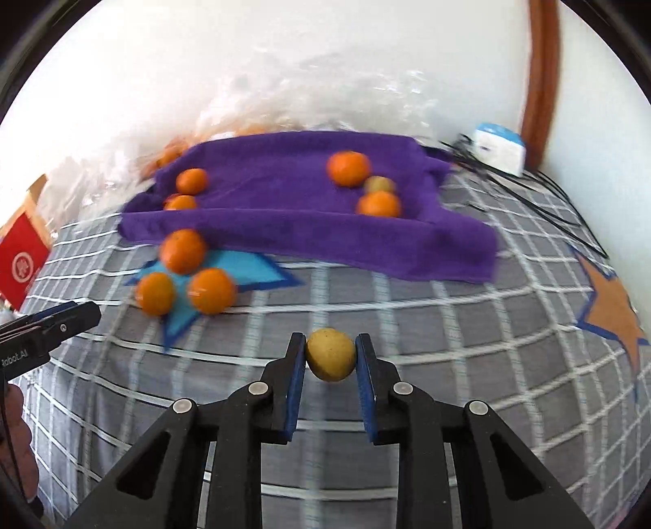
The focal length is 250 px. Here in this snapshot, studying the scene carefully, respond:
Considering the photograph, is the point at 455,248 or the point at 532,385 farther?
the point at 455,248

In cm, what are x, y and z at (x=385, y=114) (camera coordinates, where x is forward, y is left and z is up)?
(35.0, -9.2, 27.2)

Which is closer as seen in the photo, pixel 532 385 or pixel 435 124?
pixel 532 385

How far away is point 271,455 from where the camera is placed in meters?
0.098

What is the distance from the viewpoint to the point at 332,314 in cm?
15.8

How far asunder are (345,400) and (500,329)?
0.112 metres

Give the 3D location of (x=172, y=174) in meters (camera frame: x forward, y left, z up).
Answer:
(0.271, 0.214, 0.139)

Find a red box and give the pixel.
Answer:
(22, 260)

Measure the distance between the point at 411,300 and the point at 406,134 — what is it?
0.328 meters

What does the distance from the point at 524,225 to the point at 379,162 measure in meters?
0.192

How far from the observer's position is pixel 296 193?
0.247 m

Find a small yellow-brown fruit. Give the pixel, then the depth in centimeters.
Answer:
[330,359], 10.3 centimeters

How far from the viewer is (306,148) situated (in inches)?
12.31

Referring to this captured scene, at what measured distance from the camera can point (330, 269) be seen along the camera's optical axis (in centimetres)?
18.4

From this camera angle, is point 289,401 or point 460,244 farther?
point 460,244

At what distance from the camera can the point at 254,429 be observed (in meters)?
0.060

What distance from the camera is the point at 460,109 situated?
1.233ft

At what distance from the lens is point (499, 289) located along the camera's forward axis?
0.515 ft

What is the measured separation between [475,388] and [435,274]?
85 mm

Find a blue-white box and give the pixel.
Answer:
[498,148]
